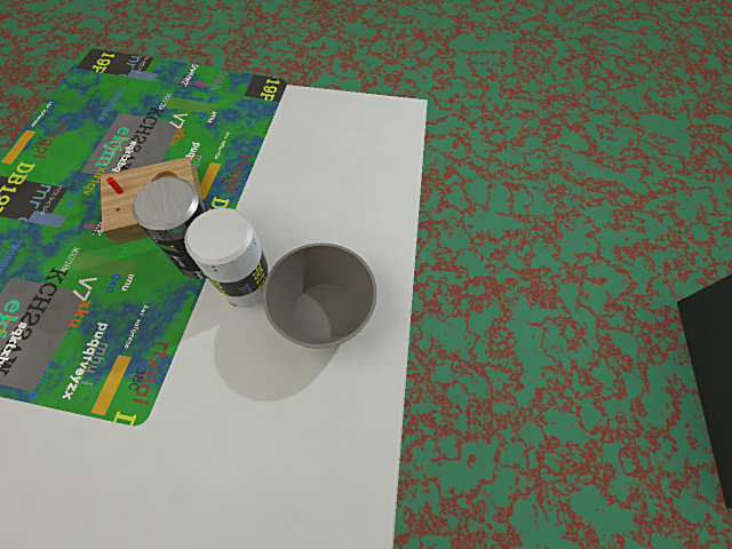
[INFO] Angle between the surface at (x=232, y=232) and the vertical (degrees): 90
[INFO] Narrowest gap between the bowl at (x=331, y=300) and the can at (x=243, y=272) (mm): 9
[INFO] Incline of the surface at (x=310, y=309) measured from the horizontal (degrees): 0
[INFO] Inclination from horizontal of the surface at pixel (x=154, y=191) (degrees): 0
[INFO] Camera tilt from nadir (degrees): 26
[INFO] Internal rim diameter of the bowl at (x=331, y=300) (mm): 116
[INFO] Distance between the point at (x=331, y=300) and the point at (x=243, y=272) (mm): 120
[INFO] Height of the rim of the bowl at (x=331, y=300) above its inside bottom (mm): 56
